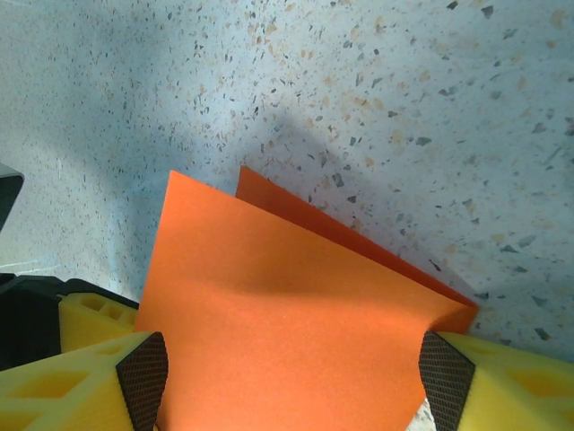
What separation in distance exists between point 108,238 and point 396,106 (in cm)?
21.3

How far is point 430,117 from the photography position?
0.090m

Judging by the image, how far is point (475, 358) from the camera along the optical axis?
0.071 metres

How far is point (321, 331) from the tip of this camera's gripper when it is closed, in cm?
1.6

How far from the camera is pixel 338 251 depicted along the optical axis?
0.102m

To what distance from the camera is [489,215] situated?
0.083 m

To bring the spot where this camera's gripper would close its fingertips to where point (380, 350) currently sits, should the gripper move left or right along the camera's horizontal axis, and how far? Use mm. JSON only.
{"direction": "right", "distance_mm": 25}

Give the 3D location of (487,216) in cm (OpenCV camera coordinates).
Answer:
(4.8, -0.1, 8.3)

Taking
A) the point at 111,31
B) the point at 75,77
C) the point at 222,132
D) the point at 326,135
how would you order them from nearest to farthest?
the point at 326,135
the point at 222,132
the point at 111,31
the point at 75,77

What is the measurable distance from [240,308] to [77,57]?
235 mm

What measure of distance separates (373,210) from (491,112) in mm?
39

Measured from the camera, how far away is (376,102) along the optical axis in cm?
9.9

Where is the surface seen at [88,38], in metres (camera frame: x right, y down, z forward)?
(-0.132, -0.120, 0.230)

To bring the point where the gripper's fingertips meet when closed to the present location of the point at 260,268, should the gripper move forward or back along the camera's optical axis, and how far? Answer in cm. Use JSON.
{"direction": "forward", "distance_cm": 1.8}

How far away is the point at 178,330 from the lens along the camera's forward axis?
0.406 ft

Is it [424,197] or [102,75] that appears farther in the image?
[102,75]

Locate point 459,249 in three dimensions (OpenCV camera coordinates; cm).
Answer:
(4.3, 0.8, 8.8)

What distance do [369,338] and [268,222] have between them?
4.5 centimetres

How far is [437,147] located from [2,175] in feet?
0.485

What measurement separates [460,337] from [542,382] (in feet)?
0.058

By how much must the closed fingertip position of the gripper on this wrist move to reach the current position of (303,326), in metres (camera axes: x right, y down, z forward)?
(0.003, -0.001, 0.015)

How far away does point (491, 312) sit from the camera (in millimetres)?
85

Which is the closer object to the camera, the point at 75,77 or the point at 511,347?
the point at 511,347

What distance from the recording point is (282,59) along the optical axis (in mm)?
121

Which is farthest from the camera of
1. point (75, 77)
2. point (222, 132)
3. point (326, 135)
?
point (75, 77)

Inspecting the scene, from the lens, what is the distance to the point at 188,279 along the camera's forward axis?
118 mm

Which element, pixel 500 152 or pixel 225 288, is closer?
pixel 500 152
